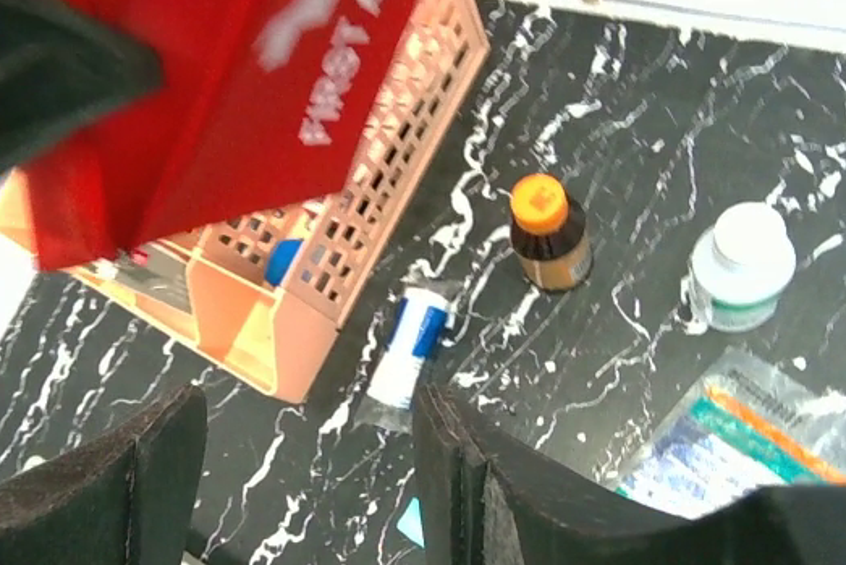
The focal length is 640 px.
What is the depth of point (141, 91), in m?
0.17
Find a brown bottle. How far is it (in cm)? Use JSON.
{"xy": [547, 230], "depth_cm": 35.1}
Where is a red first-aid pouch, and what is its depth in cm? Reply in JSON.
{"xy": [274, 28], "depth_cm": 18.0}
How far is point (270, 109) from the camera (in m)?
0.21
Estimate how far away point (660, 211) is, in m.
0.41
